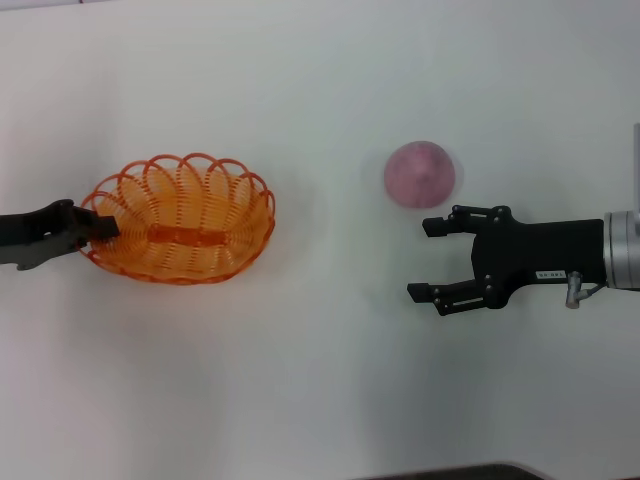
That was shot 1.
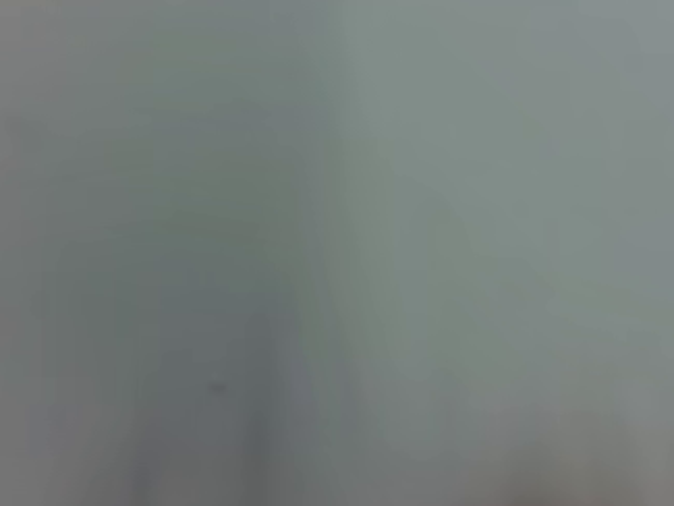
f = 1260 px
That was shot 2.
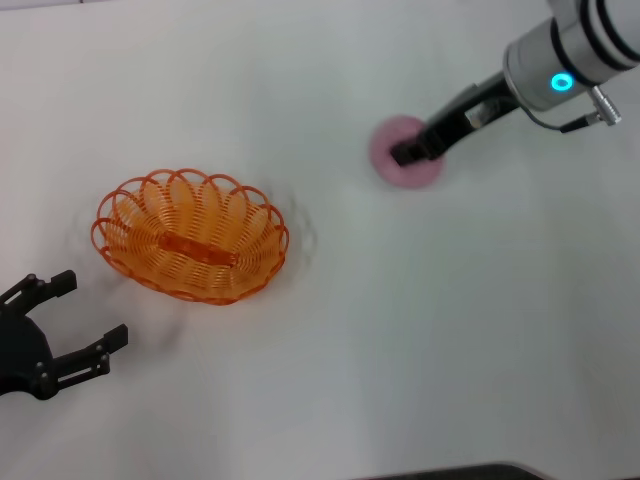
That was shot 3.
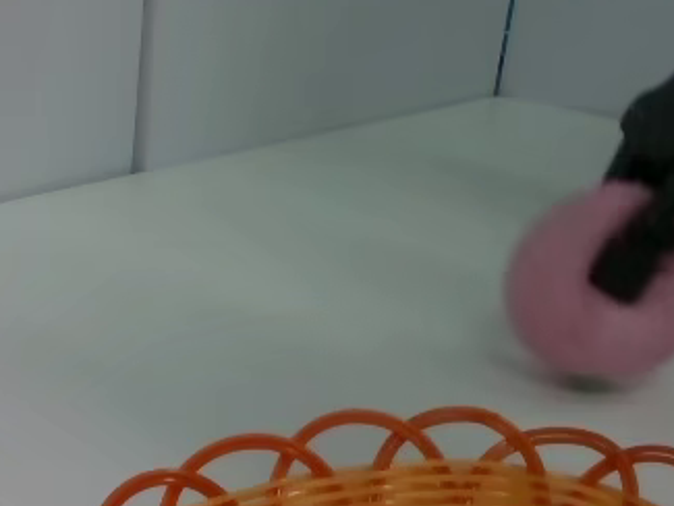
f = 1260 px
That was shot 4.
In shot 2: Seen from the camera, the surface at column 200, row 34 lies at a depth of 215 millimetres.
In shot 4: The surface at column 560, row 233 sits 449 millimetres from the camera.
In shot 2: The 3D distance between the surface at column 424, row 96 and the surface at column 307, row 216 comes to 53 millimetres.
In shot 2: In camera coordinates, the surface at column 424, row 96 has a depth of 261 millimetres.
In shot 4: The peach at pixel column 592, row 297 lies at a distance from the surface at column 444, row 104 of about 452 millimetres.
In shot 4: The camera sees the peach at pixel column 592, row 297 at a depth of 439 millimetres.
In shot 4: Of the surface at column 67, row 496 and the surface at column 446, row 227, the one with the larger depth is the surface at column 446, row 227.
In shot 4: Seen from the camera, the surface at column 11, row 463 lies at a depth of 361 millimetres.
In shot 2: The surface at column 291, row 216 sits 219 millimetres from the camera.
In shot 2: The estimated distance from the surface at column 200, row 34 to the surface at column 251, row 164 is 24 millimetres.
